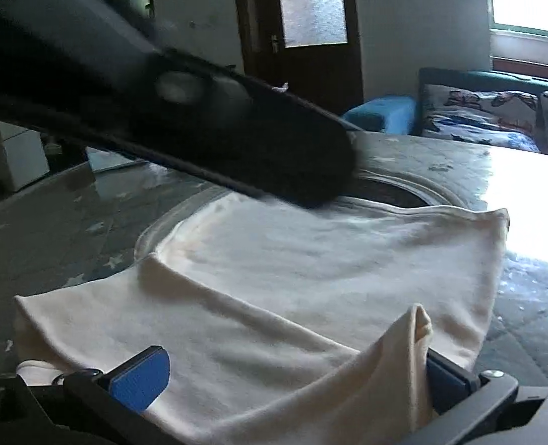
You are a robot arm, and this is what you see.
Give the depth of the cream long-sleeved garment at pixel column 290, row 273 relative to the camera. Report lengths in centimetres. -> 27.3 cm
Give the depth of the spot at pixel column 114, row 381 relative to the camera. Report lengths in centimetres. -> 8.9 cm
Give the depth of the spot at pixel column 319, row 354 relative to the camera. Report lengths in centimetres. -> 18.1 cm
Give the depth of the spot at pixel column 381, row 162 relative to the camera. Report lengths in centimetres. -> 48.8 cm
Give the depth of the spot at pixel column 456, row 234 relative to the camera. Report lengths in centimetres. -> 28.5 cm
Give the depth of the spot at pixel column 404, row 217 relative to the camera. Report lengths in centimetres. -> 32.8 cm
